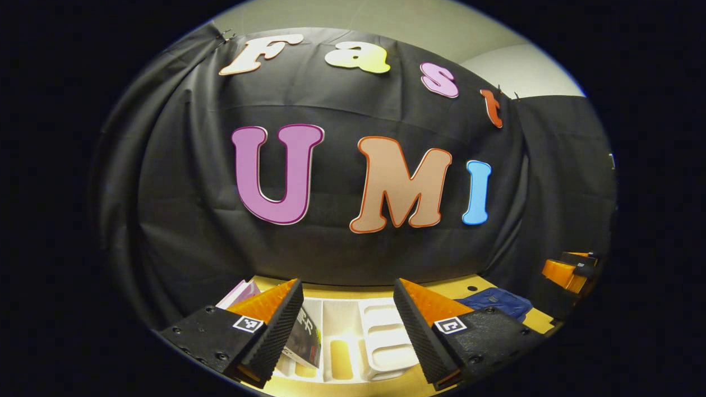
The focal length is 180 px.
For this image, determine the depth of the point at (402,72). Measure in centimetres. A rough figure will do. 49 centimetres.
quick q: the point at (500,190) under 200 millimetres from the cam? no
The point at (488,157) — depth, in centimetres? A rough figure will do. 51 centimetres.
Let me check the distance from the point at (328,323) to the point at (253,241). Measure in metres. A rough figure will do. The distance is about 0.38 metres.
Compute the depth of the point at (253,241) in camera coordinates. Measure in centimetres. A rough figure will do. Maybe 52 centimetres.
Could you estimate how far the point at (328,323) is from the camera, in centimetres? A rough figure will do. Estimated at 33 centimetres.
